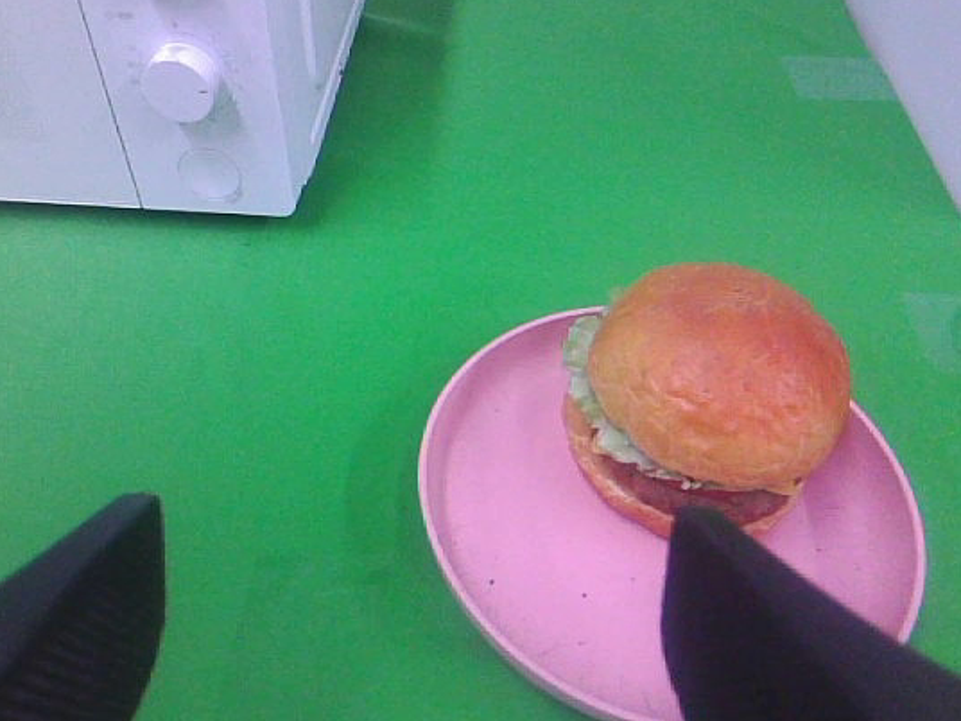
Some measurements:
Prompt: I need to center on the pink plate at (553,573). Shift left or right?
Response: right

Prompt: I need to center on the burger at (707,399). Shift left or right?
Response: right

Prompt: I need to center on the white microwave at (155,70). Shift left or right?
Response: left

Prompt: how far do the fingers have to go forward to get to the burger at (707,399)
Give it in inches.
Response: 7 in

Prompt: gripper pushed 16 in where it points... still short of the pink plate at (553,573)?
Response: no

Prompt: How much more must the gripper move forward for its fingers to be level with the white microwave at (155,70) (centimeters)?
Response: 36 cm

